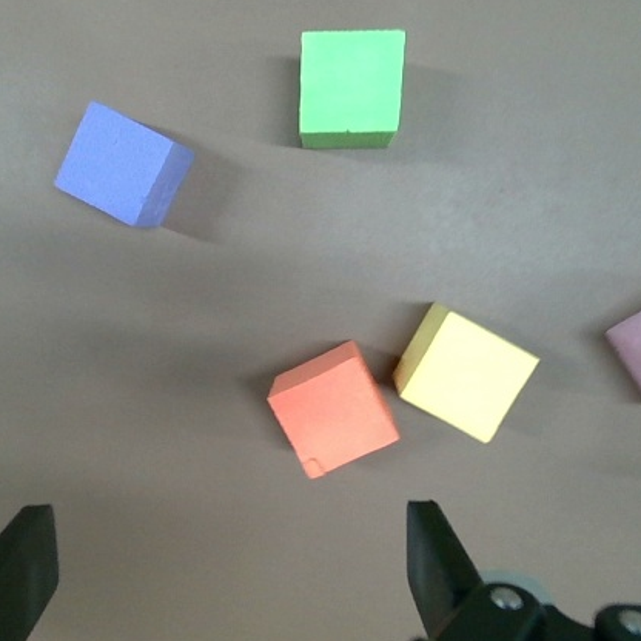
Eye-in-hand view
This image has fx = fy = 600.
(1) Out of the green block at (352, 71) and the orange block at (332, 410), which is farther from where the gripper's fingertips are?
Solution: green block
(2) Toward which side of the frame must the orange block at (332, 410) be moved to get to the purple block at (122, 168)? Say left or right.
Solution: left
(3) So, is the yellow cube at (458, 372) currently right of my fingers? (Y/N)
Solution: Y
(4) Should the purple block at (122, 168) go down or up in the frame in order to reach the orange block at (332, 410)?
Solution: down
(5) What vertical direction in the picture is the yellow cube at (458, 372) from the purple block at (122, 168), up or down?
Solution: down
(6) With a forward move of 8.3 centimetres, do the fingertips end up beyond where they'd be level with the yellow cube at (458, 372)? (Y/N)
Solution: N
